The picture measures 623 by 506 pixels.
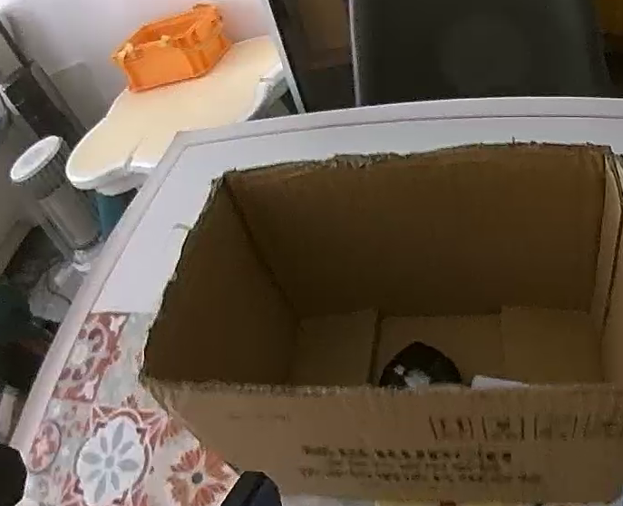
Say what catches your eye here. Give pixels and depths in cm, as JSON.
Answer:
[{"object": "brown cardboard box", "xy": [444, 435], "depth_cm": 22.3}]

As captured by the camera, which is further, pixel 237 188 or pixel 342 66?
pixel 342 66

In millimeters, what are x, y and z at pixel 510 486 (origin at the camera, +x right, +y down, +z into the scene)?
(102, 123, 263)

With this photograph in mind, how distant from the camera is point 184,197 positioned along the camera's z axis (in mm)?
631

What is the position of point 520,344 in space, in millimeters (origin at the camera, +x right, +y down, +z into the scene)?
(139, 60, 353)

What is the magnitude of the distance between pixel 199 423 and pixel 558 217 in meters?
0.228

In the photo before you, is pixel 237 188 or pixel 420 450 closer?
pixel 420 450

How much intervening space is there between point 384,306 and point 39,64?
1789 millimetres

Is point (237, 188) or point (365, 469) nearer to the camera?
point (365, 469)

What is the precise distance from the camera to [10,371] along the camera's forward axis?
55.3cm

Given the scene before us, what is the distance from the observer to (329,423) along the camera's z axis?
0.772 ft

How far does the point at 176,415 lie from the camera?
0.268 metres

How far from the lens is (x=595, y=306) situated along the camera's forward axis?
0.336 meters

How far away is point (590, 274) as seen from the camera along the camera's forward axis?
0.326 meters

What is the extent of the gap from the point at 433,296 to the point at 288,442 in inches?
6.52

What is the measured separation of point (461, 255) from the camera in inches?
13.59

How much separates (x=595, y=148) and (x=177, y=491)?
0.356m

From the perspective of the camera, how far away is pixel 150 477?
0.392m
